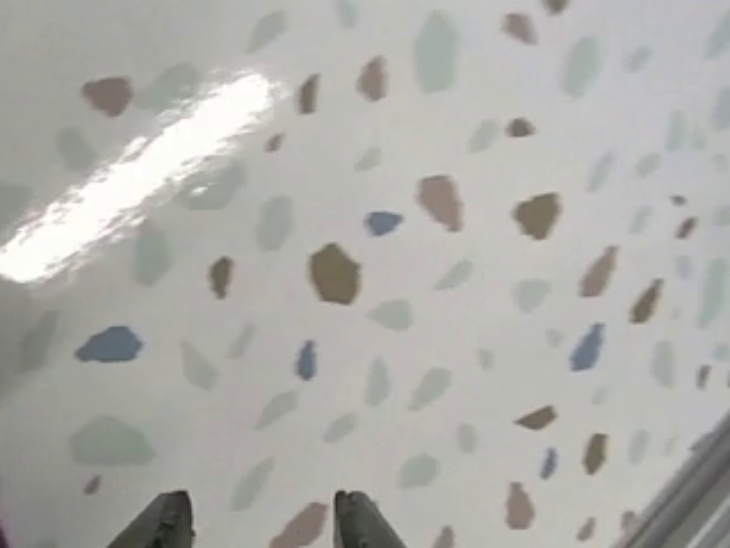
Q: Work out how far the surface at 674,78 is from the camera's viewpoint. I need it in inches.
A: 12.3
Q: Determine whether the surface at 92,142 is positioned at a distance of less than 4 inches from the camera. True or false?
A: false
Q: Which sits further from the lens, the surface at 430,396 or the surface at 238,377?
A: surface at 430,396
